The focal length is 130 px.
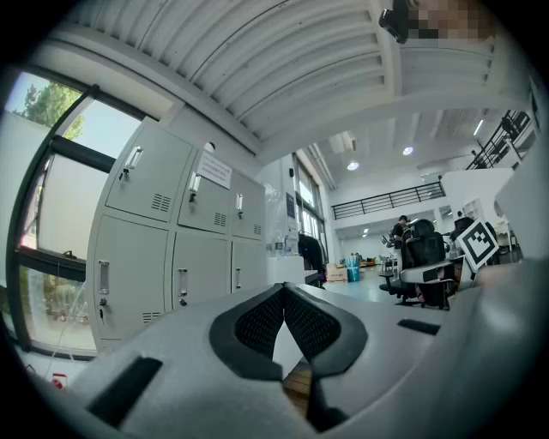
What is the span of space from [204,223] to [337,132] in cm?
169.4

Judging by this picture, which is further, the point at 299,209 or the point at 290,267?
the point at 299,209

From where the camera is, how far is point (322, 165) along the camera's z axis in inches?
203.86

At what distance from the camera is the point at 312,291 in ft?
0.304

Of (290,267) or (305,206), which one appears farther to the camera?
(305,206)

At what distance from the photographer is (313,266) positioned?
7.320 feet

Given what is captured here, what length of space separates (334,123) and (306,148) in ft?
11.445

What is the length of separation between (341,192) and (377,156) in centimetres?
236.6

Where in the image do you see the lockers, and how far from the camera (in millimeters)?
(176, 249), 439 millimeters

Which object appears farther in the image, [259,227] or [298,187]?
[298,187]

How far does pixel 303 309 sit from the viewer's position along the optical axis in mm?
78

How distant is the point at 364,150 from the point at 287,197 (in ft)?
14.338

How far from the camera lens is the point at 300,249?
238.6 cm

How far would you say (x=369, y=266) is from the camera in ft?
16.447

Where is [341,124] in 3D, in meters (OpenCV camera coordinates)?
(0.735, -1.097, 1.206)

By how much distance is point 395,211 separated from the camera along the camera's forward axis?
4.582 meters

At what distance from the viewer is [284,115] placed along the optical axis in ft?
4.511

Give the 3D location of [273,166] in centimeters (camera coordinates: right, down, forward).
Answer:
(-8.2, -94.9, 221.3)
